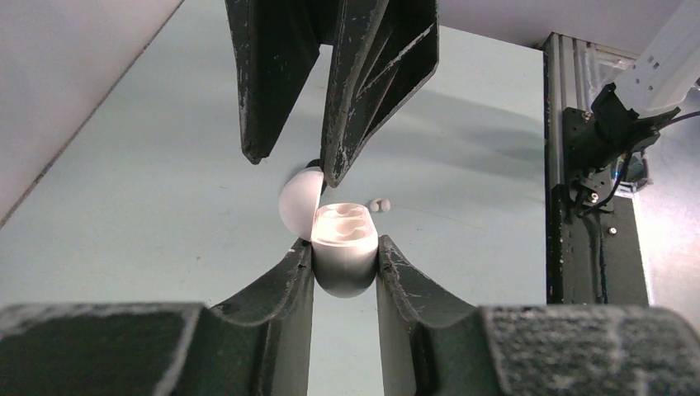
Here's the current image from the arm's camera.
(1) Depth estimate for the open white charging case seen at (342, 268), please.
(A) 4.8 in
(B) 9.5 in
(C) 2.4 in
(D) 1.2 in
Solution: (A)
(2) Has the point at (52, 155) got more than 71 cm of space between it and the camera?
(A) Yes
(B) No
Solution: (B)
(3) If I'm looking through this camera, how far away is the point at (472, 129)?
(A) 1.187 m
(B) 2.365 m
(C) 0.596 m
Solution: (C)
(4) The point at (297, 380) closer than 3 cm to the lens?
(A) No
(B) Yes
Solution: (A)
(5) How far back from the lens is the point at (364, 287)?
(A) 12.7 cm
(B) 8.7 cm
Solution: (A)
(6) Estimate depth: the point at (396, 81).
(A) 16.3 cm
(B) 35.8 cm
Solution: (A)
